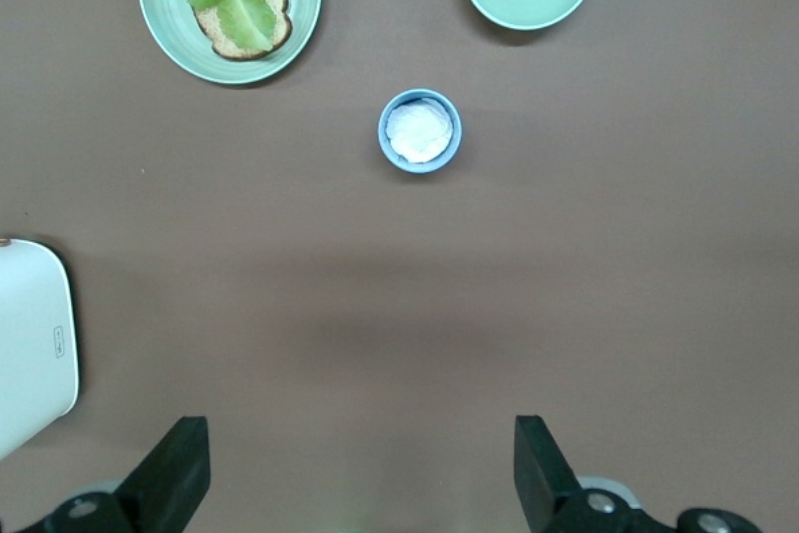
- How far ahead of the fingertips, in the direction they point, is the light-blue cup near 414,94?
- ~370 millimeters
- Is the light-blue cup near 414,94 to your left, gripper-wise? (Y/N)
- N
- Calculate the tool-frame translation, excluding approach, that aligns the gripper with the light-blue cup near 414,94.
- right by 27 millimeters and up by 167 millimeters
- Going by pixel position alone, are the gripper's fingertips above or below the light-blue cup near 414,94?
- below
